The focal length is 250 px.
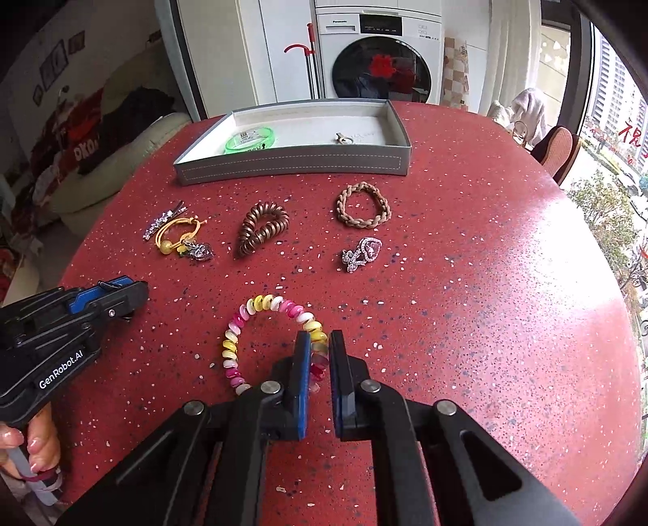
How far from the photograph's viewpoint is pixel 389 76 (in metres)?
0.885

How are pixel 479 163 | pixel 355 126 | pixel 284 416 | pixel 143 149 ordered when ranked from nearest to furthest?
pixel 284 416, pixel 479 163, pixel 355 126, pixel 143 149

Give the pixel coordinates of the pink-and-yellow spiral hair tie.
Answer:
[259,308]

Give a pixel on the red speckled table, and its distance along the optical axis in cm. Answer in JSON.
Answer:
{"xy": [485, 324], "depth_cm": 14.5}

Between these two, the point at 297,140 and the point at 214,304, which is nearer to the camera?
the point at 214,304

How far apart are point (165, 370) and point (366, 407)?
0.151 metres

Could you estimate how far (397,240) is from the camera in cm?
19.5

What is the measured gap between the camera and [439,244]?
0.190 m

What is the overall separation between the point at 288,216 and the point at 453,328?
16.7cm

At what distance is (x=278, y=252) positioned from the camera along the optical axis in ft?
0.659

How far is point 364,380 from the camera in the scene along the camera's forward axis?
0.248ft

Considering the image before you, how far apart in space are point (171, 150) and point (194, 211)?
0.957ft

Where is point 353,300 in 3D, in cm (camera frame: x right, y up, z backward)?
(2.5, -1.6, -16.9)

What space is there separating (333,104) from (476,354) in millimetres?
425

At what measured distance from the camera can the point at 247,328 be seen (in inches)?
6.42

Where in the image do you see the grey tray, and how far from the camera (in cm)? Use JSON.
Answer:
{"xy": [292, 162], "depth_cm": 25.3}

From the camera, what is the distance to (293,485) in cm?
10.2

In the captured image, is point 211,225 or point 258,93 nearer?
point 211,225

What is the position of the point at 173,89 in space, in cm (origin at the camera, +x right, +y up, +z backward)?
(-81.0, 105.8, -93.1)

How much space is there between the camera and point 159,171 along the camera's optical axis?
13.80 inches
